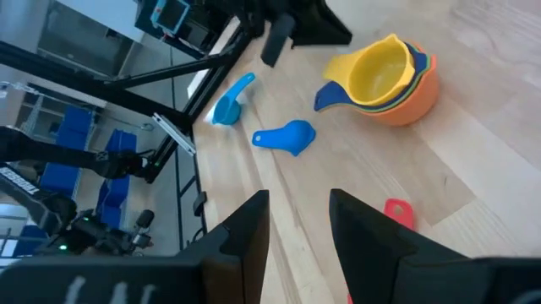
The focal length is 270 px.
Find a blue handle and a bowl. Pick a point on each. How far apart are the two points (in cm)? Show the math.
Blue handle: pixel (245, 80), depth ≈ 57.1 cm
Bowl: pixel (373, 72), depth ≈ 30.6 cm
Gap in the image plane ≈ 17.9 cm
Depth gap = 57.1 - 30.6 = 26.5 cm
Straight-line distance = √(gap in the image plane² + depth gap²) = √(17.9² + 26.5²) = 32.0 cm
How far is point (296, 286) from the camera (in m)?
0.363
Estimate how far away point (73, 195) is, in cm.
290.0
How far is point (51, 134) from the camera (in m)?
3.280
